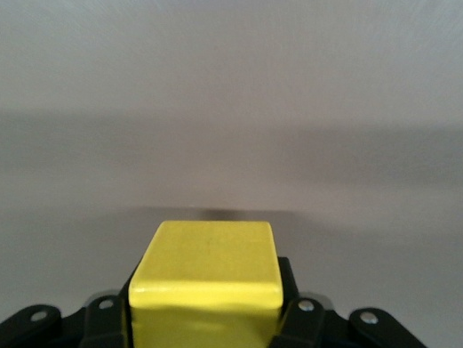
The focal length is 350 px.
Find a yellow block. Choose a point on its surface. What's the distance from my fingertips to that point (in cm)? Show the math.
Where the fingertips would meet: pixel (217, 276), depth ≈ 16.4 cm
Yellow block: pixel (207, 295), depth ≈ 11.7 cm
Ahead = object depth - fingertip depth = 11.7 - 16.4 = -4.7 cm
Right of the fingertips ≈ 0.0 cm
Down from the fingertips ≈ -1.0 cm
Total distance = sqrt(ahead^2 + right^2 + down^2) = sqrt((-4.7)^2 + 0.0^2 + (-1.0)^2) = 4.8 cm
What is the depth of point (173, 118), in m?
0.178
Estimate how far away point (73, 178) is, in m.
0.188
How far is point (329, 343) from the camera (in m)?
0.101
